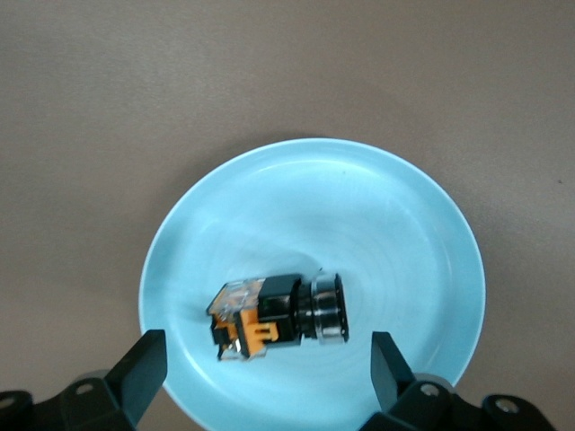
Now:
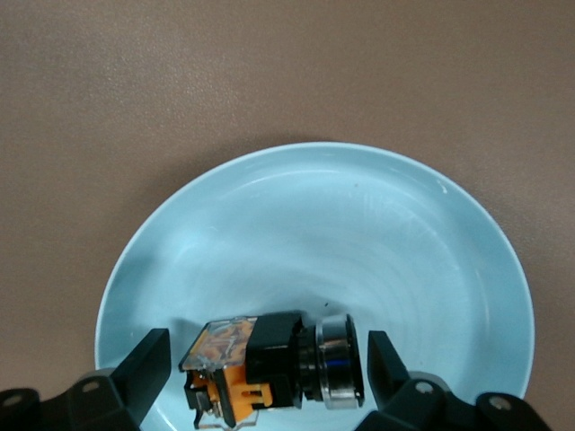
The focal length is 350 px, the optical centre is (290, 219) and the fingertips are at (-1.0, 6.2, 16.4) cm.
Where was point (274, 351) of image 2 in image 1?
[279, 300]
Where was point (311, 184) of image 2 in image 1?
[308, 172]
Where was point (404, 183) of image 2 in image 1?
[383, 171]
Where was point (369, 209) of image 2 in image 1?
[355, 192]
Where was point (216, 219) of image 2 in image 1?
[232, 200]
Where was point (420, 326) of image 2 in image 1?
[397, 287]
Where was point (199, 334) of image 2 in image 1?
[219, 291]
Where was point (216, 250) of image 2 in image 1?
[232, 225]
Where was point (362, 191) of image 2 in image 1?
[349, 177]
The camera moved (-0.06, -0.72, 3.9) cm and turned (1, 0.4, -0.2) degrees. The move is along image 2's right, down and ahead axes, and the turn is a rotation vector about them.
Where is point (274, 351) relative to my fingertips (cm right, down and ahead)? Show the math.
Match in image 1: (279, 300)
Lens distortion: small
With the camera's turn undone = (279, 300) rotated by (-1, -0.4, 0.2) degrees = (276, 306)
Disparity in y = 306 − 351 = -45 px
Pixels from centre = 306 − 219 = 87 px
Depth = (focal length × move down − pixels from centre × move ahead) ÷ disparity = (350 × (-0.72) − 87 × 3.9) ÷ (-45) = (-252 − 339.3) ÷ (-45) = -591.3 ÷ (-45) = 13.1 cm
Right of the camera = (x − centre x) × depth ÷ focal length = (274 − 290) × 13.1 ÷ 350 = -0.6 cm
Down from the camera = (y − centre y) × depth ÷ focal length = (351 − 219) × 13.1 ÷ 350 = 4.9 cm
Offset = (right, down, depth) − fingertips = (-0.6, 4.9, 13.1) − (-1.0, 6.2, 16.4) = (0.4, -1.3, -3.3) cm
Between the fingers? maybe
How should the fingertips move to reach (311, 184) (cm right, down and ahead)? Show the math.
Match in image 1: (308, 172)
Lens distortion: small
With the camera's turn undone = (308, 172) rotated by (-1, -0.4, 0.2) degrees = (306, 178)
Disparity in y = 178 − 184 = -6 px, too small to triangulate
Depth by eye ≈ 14.7 cm
Right of the camera = (x − centre x) × depth ÷ focal length = (311 − 290) × 14.7 ÷ 350 = 0.9 cm
Down from the camera = (y − centre y) × depth ÷ focal length = (184 − 219) × 14.7 ÷ 350 = -1.5 cm
Offset = (right, down, depth) − fingertips = (0.9, -1.5, 14.7) − (-1.0, 6.2, 16.4) = (1.9, -7.7, -1.7) cm
Between the fingers? no
